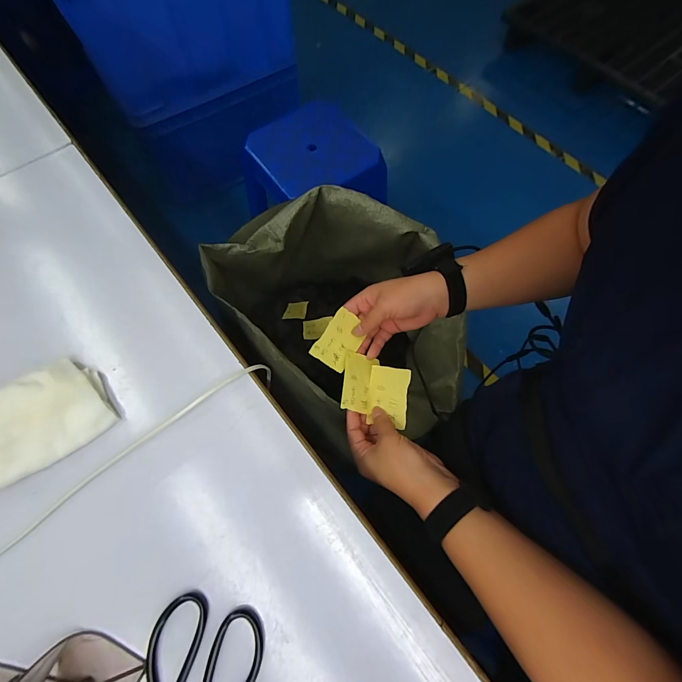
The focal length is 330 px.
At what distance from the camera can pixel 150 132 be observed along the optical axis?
40.00 inches

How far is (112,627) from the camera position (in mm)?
648

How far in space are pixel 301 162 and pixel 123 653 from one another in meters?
0.841

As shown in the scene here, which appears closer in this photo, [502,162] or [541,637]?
[541,637]

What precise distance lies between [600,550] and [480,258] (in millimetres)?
301

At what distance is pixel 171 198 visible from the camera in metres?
1.167

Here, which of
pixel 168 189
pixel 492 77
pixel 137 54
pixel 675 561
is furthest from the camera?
pixel 492 77

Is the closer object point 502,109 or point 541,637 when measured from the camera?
point 541,637

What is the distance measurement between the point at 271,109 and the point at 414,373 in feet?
3.561

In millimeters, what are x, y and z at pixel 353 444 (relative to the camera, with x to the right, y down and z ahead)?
(15, 123, 397)

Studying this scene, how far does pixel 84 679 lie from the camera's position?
241 mm

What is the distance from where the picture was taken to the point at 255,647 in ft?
0.822

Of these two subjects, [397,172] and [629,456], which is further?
[397,172]

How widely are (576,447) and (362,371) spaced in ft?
0.766

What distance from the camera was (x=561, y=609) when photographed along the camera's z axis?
0.233m

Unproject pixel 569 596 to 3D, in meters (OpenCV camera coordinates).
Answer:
(0.165, 0.184, 0.241)

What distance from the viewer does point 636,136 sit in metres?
1.363

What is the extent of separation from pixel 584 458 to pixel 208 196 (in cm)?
133.2

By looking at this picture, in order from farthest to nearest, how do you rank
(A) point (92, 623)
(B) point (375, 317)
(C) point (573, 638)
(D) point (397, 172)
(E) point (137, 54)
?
(D) point (397, 172) > (E) point (137, 54) > (A) point (92, 623) > (B) point (375, 317) > (C) point (573, 638)

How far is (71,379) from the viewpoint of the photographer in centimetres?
29.9

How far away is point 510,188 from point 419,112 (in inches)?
20.73

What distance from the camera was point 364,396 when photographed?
42.8 centimetres

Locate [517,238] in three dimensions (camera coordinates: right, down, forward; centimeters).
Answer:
(20.9, -12.1, 39.7)
